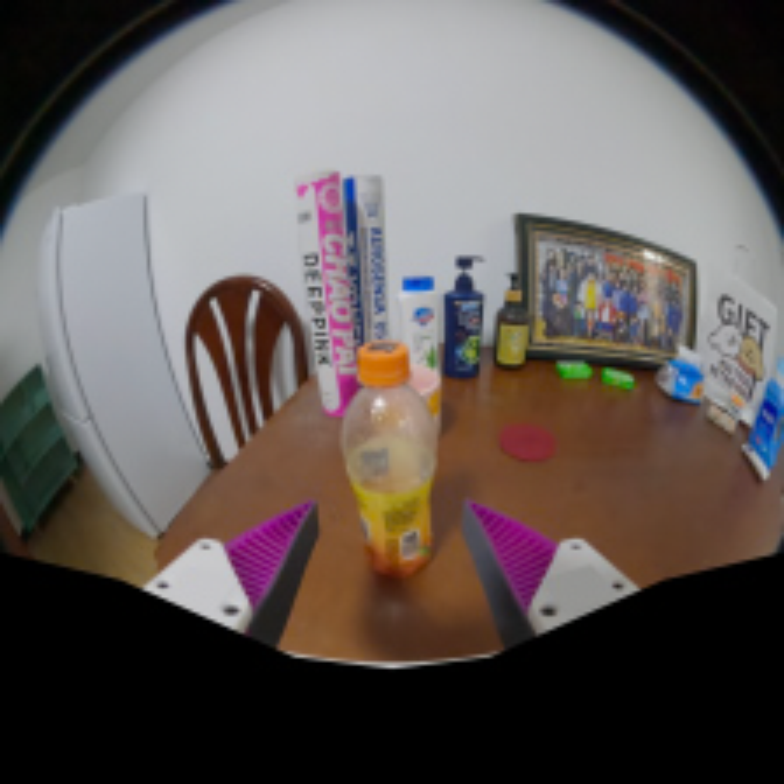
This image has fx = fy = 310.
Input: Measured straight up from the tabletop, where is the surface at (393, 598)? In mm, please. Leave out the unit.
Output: 0
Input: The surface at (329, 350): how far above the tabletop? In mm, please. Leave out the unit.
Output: 120
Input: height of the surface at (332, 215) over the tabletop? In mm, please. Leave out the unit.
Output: 321
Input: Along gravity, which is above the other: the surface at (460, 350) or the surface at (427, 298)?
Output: surface at (427, 298)
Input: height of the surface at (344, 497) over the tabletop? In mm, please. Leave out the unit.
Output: 0
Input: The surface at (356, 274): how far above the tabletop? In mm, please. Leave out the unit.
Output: 224
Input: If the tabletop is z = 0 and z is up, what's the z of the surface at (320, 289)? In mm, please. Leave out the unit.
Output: 215
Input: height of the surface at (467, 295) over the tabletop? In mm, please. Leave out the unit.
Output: 173
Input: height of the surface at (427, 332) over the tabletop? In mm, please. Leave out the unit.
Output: 110
